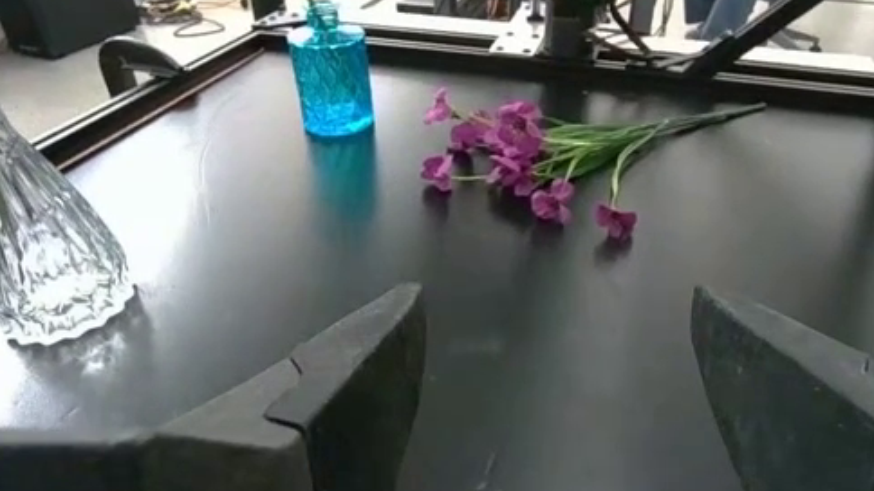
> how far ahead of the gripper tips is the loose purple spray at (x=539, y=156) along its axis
34.9 cm
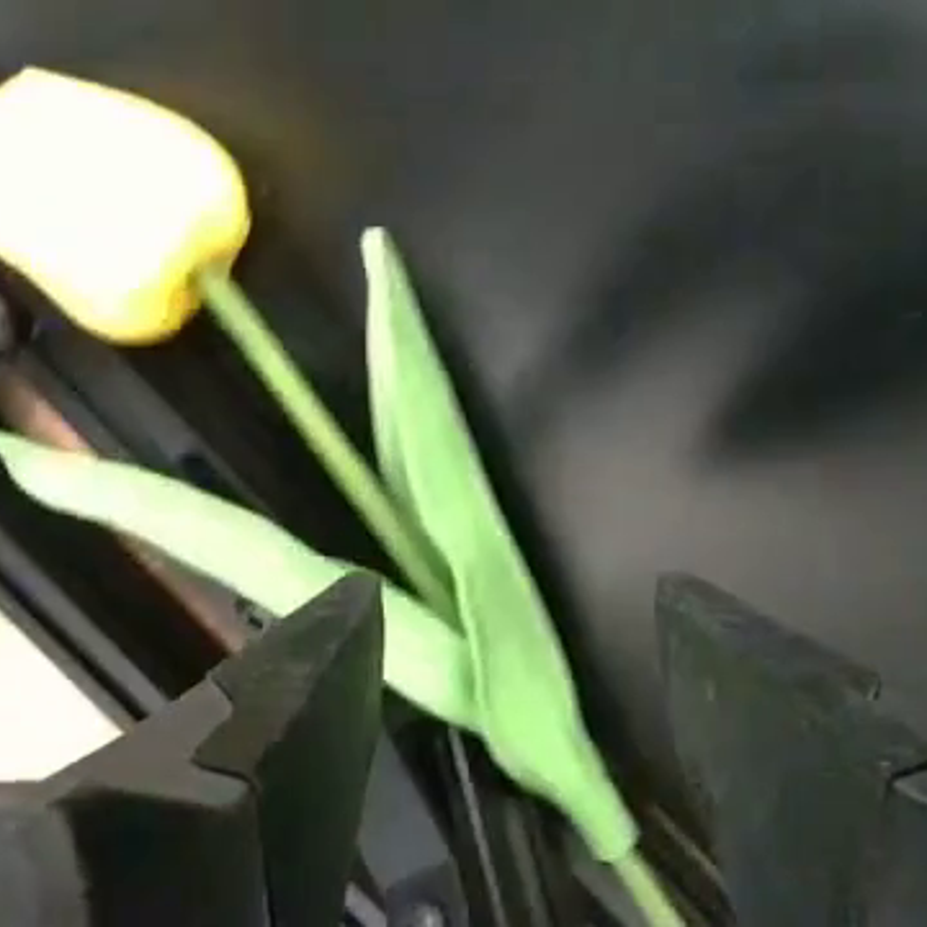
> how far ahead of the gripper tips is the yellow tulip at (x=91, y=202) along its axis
3.4 cm
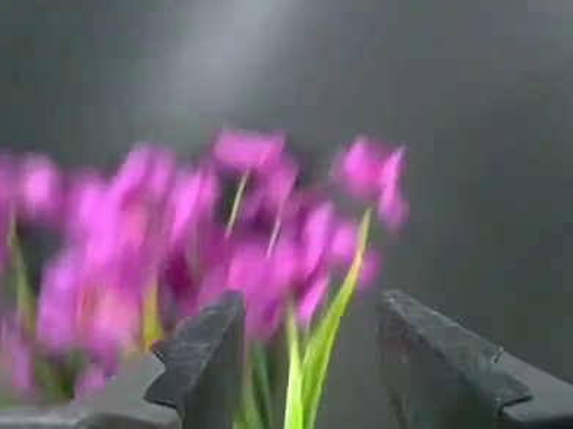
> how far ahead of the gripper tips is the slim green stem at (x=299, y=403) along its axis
8.8 cm
